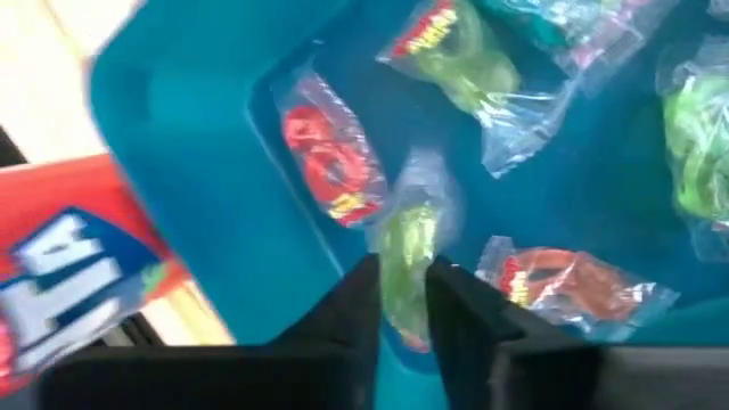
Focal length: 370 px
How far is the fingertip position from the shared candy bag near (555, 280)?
about 6.5 cm
